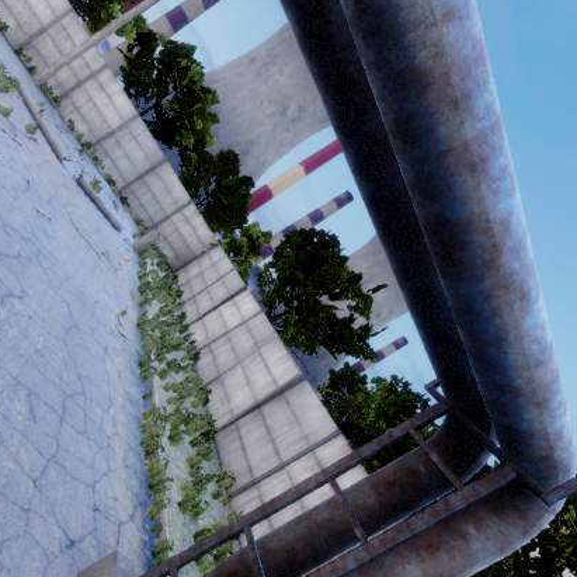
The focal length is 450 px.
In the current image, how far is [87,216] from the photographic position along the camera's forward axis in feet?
54.3

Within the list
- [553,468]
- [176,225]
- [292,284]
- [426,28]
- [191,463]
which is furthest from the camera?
[176,225]

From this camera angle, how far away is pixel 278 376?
15524 mm

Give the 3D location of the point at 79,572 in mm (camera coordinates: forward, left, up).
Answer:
(4890, 2553, -3473)

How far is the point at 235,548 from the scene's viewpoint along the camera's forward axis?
10.5 meters

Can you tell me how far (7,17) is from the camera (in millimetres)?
22895

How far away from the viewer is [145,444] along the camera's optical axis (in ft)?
29.0

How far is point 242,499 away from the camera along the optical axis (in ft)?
39.5

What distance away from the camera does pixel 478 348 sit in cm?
355

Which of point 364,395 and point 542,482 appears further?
point 364,395

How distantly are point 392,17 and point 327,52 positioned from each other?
0.87 meters

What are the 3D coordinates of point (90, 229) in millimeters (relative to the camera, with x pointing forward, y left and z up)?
(15784, 7235, 2108)

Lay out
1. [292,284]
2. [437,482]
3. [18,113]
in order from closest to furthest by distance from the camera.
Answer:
1. [437,482]
2. [18,113]
3. [292,284]

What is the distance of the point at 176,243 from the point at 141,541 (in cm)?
2455

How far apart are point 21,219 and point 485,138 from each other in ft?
34.2

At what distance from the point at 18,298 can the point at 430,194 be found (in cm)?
749

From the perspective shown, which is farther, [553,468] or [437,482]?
[437,482]

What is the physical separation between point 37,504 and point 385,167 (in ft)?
17.6

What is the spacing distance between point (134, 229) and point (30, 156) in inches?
457

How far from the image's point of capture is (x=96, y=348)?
31.7ft

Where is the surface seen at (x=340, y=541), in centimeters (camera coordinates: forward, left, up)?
(496, -58, -288)

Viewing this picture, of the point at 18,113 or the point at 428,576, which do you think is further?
the point at 18,113

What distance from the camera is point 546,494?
12.8ft
